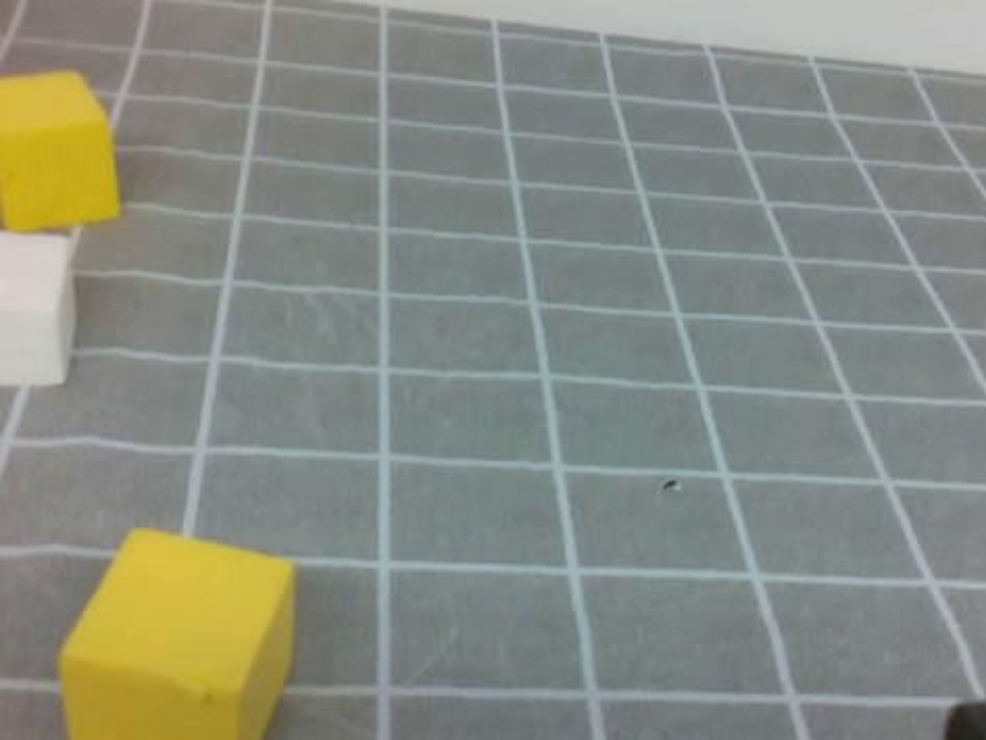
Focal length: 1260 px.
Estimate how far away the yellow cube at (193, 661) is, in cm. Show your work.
True span ~ 4.3 cm
Opposite edges: (72, 634), (281, 682)
Apparent span = sqrt((281 - 72)**2 + (682 - 634)**2) = 214 px
Distance from the camera = focal length * true span / apparent span = 1260 * 4.3 / 214 = 25.3 cm
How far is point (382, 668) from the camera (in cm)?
28.9
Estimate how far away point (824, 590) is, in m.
0.329
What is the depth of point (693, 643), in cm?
30.9
